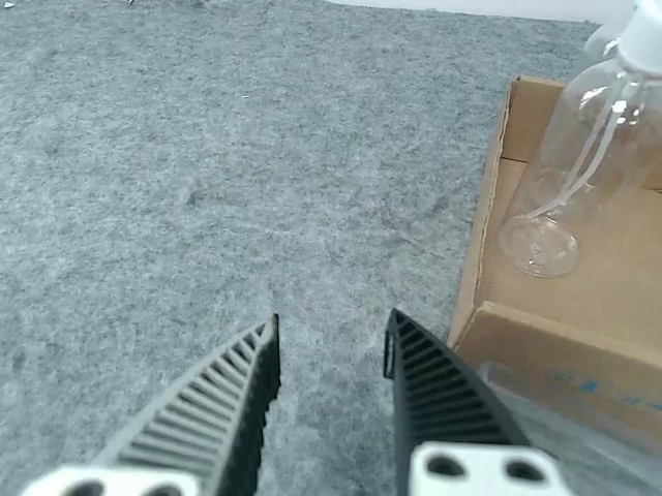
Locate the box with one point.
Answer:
(486, 259)

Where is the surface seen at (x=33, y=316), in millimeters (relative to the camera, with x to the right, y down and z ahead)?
(-153, 33, 240)

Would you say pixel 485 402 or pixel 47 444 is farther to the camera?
pixel 47 444

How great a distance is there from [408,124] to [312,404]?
21.0cm

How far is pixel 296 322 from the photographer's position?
0.772 ft

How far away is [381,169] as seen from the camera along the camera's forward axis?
0.998 feet

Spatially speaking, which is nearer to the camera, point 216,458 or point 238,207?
point 216,458

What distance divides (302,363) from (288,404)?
0.066 feet

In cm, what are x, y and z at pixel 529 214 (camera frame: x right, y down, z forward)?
(11.3, -2.2, 26.8)

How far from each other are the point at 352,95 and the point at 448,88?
2.96 inches

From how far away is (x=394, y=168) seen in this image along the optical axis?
305 millimetres

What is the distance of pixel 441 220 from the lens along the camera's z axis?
0.917ft

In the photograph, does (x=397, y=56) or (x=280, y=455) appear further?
(x=397, y=56)

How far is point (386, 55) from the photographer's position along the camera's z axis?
0.387 meters

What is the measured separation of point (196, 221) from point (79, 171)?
9.3 centimetres

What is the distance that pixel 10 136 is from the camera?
0.319 meters

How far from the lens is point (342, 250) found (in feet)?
0.863

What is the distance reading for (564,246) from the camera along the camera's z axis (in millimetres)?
263
